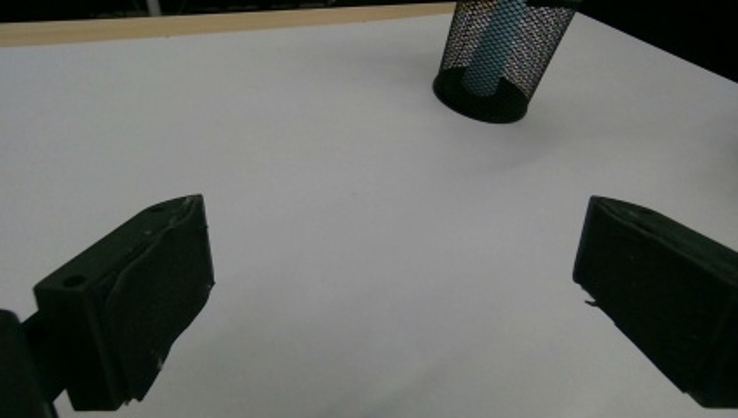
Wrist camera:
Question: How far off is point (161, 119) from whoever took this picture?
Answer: 24 centimeters

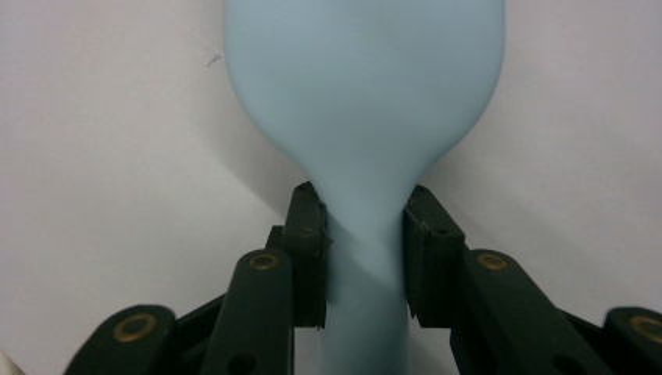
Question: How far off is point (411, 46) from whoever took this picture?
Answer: 7 centimeters

